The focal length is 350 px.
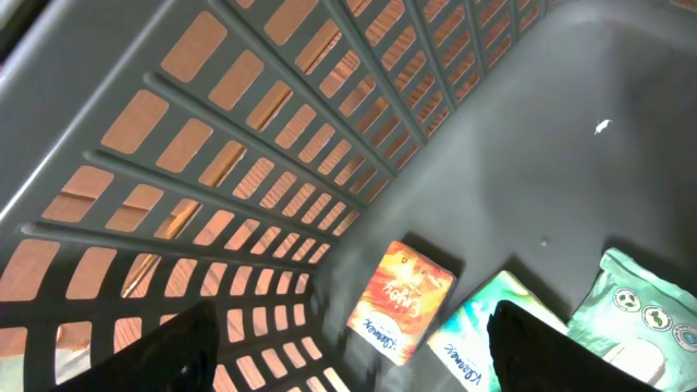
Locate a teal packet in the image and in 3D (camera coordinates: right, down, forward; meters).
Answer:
[478, 326], at (0.084, 0.085, 0.231)

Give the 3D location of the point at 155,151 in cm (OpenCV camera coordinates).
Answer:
(-8.0, -1.8, 14.3)

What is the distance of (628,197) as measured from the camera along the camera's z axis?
0.239 metres

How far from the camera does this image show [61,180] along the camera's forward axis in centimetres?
12.7

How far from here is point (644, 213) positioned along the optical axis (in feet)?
0.764

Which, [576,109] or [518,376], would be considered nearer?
[518,376]

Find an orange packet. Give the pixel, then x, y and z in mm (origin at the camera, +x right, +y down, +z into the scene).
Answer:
[402,299], at (37, 74, 251)

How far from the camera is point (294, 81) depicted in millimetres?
167

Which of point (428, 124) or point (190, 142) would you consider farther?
point (428, 124)

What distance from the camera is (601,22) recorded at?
10.59 inches

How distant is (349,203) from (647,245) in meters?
0.202

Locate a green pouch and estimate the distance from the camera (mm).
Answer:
(643,316), 196 mm

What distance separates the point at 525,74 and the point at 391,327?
8.75 inches

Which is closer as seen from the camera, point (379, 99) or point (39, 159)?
point (39, 159)

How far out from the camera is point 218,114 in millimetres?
152

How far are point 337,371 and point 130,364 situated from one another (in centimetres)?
23.3

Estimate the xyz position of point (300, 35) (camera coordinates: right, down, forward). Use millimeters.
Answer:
(-22, -70, 153)

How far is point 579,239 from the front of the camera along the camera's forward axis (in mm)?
244

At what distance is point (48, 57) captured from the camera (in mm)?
104

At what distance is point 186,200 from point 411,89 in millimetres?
152
